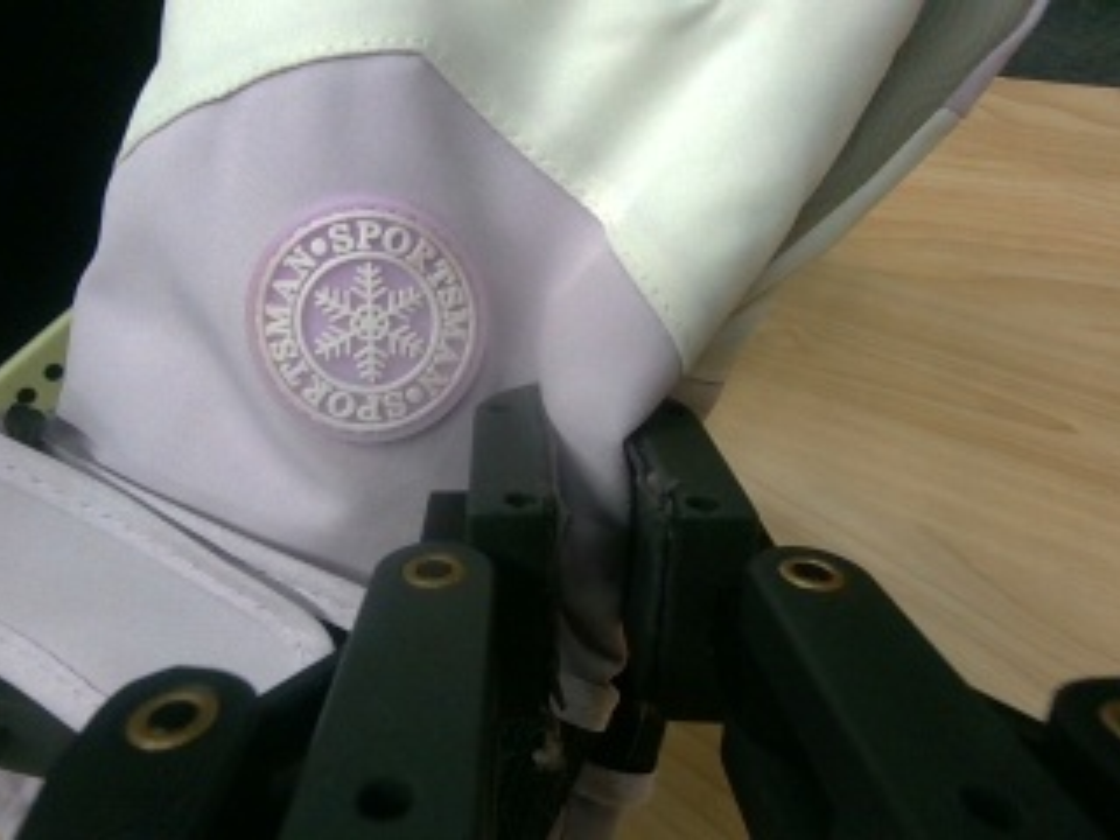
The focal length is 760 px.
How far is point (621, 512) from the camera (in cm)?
10.0
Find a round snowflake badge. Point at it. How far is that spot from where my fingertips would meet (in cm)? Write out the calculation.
Where the fingertips would meet: pixel (562, 463), depth ≈ 11.2 cm
Round snowflake badge: pixel (365, 323), depth ≈ 10.2 cm
Forward = object depth − fingertip depth = 10.2 − 11.2 = -1.0 cm
Right of the fingertips ≈ -2.7 cm
Down from the fingertips ≈ -1.9 cm
Straight-line distance = √(forward² + right² + down²) = √((-1.0)² + (-2.7)² + (-1.9)²) = 3.4 cm
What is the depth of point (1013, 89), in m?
0.360
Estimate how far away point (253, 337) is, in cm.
10.4
